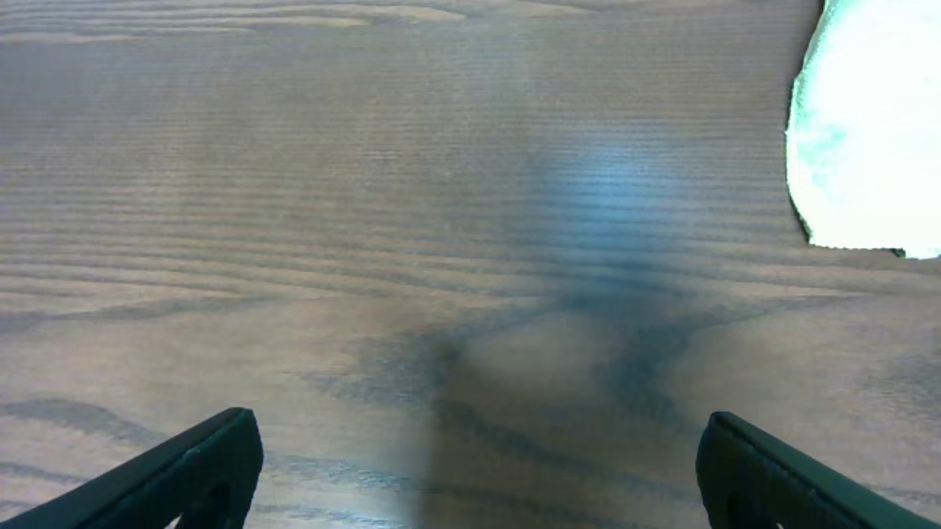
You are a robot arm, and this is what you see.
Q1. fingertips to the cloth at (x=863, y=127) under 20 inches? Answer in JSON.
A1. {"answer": true}

